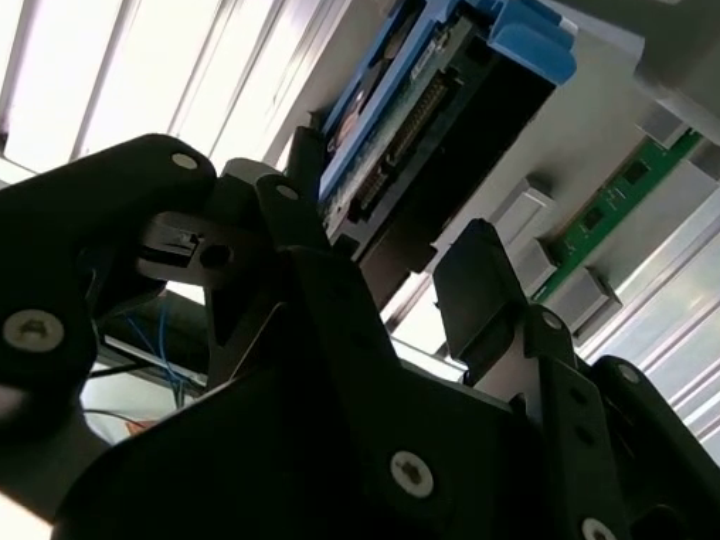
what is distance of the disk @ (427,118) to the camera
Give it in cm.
11.8 cm

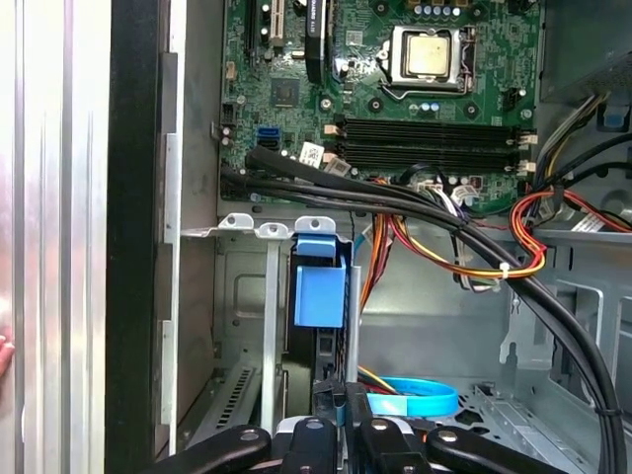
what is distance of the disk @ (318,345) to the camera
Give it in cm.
17.5 cm

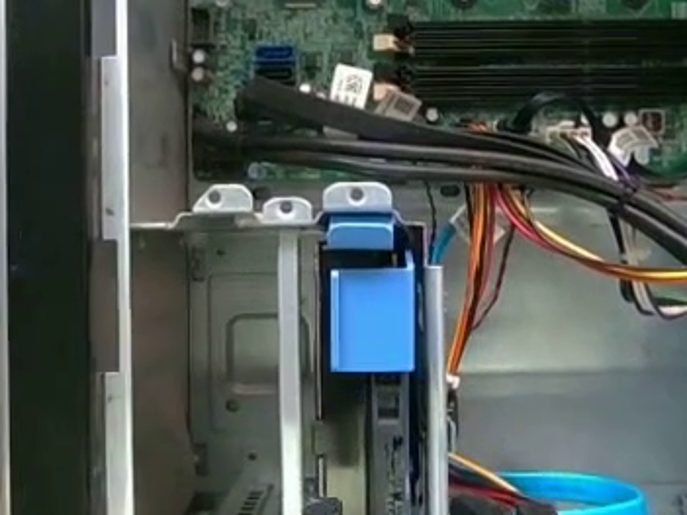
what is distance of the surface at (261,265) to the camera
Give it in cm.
35.3 cm

